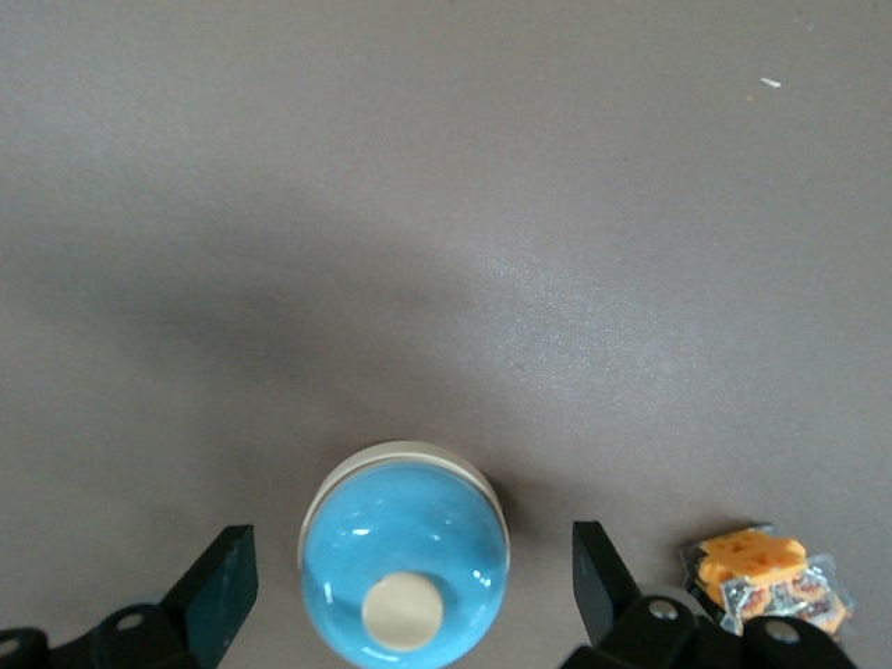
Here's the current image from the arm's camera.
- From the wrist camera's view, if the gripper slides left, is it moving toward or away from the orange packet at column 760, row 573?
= away from
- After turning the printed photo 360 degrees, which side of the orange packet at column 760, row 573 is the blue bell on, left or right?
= left
